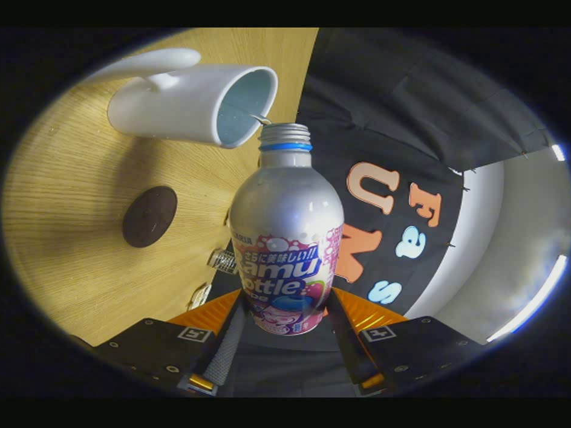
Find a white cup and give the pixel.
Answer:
[180, 104]

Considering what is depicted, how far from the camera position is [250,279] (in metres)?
0.11

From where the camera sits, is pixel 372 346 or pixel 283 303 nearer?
pixel 372 346

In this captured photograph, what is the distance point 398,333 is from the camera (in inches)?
2.47

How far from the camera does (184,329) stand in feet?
0.22

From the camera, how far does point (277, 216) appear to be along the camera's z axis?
89 mm

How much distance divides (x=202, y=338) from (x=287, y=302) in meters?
0.06

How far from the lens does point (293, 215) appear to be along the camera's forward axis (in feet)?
0.29

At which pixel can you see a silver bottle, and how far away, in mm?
[286,207], 89 mm

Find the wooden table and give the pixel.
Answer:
[71, 237]

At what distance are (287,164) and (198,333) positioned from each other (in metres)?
0.11

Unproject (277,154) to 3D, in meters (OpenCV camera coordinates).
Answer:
(-0.004, -0.035, 0.095)

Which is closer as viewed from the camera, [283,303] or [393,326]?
[393,326]

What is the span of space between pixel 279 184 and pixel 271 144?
0.082 feet

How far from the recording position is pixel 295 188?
92 millimetres

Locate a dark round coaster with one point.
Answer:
[150,216]

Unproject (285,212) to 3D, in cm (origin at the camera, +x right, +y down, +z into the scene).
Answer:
(0.0, -0.1, 8.9)

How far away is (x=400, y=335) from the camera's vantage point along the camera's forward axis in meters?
0.06

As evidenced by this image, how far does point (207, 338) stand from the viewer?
0.06m
